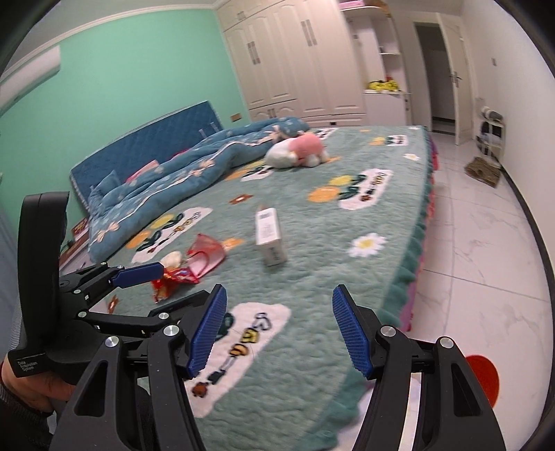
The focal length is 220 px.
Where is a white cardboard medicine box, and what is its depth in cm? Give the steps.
Location: (269, 233)
Edge pixels: (256, 240), (280, 234)
Span in the image = √((280 - 256)² + (240 - 234)²) = 25 px
True span ≈ 4.8 cm
Depth = focal length × true span / span in the image = 220 × 4.8 / 25 = 42.2 cm
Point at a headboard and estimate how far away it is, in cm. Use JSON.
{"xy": [178, 130], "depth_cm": 191.3}
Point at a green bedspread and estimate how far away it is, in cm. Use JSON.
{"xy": [288, 398], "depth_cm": 19.9}
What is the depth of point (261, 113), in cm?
255.7
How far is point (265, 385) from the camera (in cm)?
22.2
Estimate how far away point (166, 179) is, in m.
1.081
